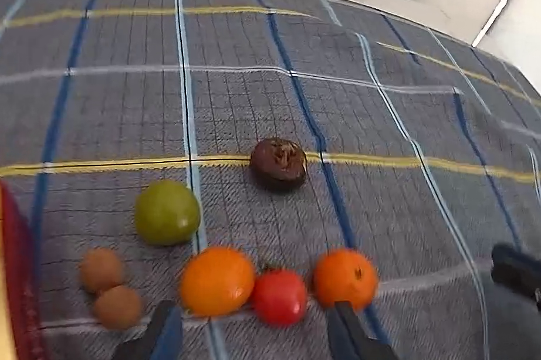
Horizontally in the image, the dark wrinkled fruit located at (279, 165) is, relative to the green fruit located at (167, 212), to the right.
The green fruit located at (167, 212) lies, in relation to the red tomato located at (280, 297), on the left side of it in the image.
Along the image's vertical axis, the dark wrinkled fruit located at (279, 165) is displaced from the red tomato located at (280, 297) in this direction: up.
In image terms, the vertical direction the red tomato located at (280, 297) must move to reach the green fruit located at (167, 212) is up.
